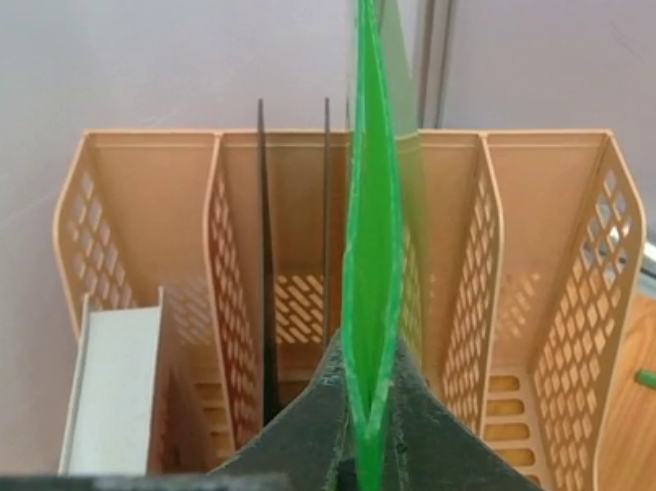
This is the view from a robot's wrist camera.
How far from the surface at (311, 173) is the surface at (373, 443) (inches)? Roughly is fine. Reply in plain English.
A straight line from the surface at (373, 443) to the surface at (311, 173) would be 14 in long.
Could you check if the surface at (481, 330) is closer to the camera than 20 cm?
No
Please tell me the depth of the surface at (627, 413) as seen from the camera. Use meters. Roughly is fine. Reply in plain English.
The surface at (627, 413) is at a depth of 0.59 m.
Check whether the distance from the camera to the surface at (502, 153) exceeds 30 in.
No
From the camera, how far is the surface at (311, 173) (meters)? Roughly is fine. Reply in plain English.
In this image, the depth of the surface at (311, 173) is roughly 0.44 m.
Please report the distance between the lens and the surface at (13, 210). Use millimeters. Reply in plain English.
The estimated depth of the surface at (13, 210) from the camera is 446 mm.
